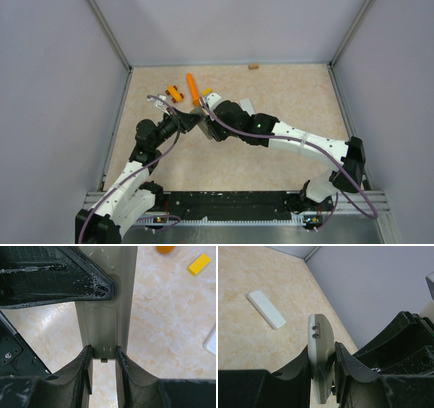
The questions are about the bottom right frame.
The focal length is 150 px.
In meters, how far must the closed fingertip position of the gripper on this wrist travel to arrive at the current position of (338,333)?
0.60

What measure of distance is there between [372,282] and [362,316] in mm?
193

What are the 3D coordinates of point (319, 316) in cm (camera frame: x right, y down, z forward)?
(-0.6, -0.9, 12.6)

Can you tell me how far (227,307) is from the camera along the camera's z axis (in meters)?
0.37

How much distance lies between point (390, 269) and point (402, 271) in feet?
0.19

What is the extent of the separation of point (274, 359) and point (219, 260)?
0.33m

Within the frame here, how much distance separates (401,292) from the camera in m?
0.73

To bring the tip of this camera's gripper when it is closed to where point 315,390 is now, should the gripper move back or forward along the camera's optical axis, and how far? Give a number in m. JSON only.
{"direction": "back", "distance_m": 0.028}

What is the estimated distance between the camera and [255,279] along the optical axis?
1.614 ft

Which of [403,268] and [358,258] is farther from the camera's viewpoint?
[358,258]

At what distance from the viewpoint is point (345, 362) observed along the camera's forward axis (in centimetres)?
10.0

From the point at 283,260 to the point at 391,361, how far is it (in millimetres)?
688

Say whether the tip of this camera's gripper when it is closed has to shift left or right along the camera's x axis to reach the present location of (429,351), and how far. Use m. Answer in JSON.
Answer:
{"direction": "right", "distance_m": 0.093}

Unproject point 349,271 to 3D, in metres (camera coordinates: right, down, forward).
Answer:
(0.133, -0.316, 0.828)

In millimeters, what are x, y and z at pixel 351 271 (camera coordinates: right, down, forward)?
(142, -313, 825)

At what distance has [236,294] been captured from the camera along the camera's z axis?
407 millimetres

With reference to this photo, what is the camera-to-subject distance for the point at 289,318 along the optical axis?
52.5 centimetres

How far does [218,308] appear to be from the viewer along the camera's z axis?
1.144 feet

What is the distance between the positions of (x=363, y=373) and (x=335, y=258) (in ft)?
2.88

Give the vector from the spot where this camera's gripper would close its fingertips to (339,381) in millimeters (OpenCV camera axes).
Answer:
(10, 18, -49)

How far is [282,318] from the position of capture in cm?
47.2

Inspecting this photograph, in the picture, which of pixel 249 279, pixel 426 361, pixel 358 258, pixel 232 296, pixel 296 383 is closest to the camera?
pixel 296 383

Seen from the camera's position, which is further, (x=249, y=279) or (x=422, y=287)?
(x=422, y=287)

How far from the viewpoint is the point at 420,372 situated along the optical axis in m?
0.13

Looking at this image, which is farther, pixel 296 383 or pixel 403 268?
pixel 403 268

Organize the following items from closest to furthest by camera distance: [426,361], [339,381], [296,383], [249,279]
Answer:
[296,383] → [339,381] → [426,361] → [249,279]

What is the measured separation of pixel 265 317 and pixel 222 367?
18.1cm
